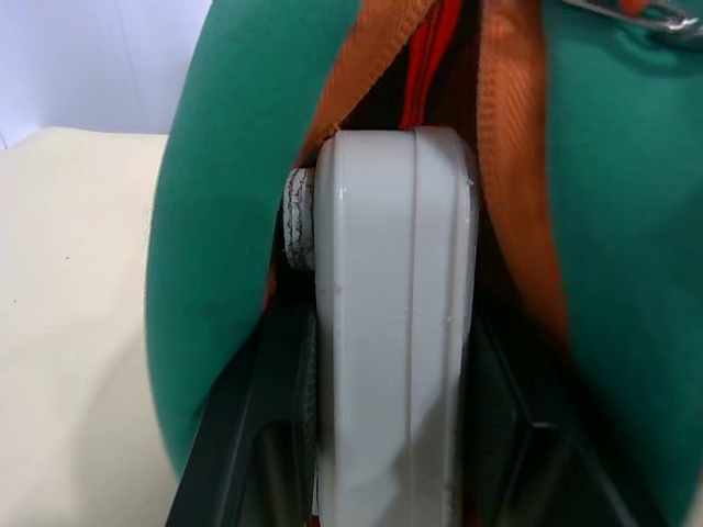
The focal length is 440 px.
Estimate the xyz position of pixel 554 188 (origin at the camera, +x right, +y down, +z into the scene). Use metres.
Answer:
(0.029, -0.011, 0.062)

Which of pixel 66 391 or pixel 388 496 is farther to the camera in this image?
pixel 66 391

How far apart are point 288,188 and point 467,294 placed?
0.04m

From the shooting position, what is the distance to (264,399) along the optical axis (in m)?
0.06

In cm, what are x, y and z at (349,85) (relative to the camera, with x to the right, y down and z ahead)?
(0.0, -2.9, 6.9)

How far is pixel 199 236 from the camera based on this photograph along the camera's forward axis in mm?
66

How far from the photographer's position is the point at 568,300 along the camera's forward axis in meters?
0.06

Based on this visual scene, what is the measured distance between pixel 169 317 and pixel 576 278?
6.3cm

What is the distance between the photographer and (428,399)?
7.2 centimetres

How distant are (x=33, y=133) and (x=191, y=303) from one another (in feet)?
2.43

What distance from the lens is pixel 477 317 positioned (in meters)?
0.07

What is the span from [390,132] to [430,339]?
36 mm

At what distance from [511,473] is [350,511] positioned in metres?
0.03

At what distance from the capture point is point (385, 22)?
65 millimetres

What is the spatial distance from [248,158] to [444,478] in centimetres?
6.3

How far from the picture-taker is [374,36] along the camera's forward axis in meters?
0.07

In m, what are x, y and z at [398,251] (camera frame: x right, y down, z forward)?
(0.007, -0.002, 0.069)

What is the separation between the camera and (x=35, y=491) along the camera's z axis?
217 mm

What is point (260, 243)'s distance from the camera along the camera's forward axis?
0.218 ft

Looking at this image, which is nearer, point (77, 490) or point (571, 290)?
point (571, 290)

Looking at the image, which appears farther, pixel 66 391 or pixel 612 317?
pixel 66 391
